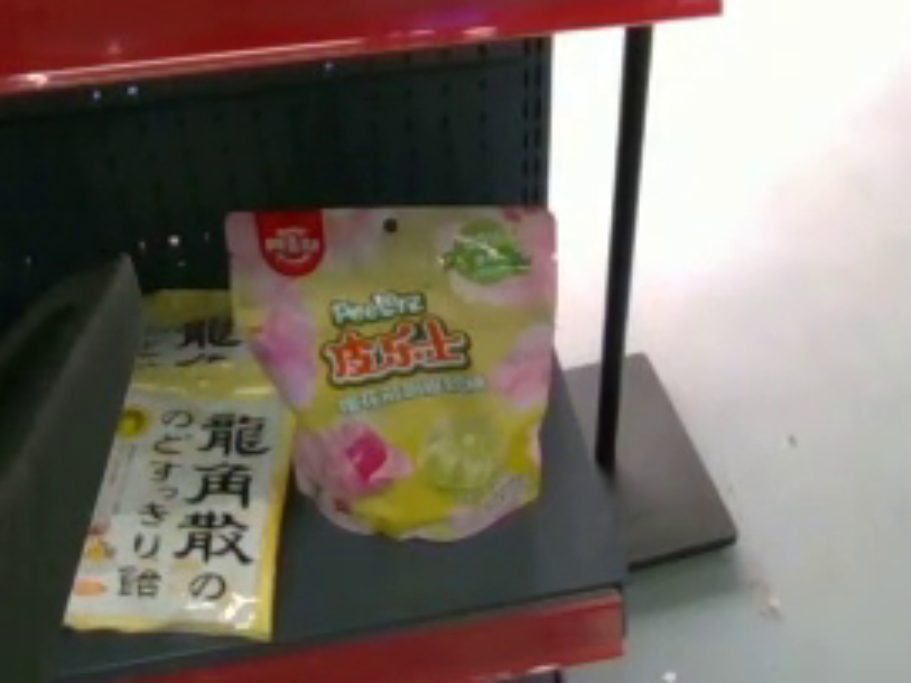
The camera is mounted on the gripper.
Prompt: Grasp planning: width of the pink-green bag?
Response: 15.5 cm.

